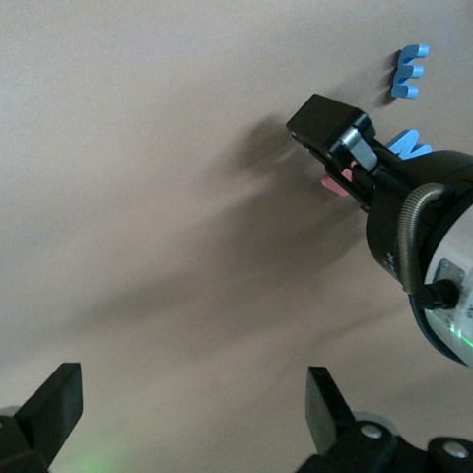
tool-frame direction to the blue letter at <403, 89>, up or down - up
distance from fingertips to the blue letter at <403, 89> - 0.262 meters
